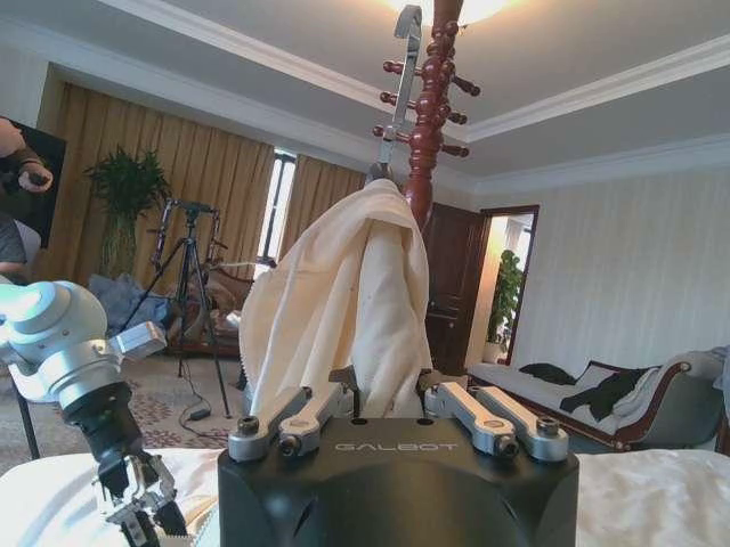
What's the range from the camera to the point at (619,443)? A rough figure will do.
283 cm

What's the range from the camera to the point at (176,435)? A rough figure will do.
230 cm

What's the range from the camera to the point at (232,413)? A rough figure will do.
278 cm

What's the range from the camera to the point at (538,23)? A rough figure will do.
259 cm

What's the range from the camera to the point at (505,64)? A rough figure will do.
311 cm

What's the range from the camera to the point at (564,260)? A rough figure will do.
439 cm

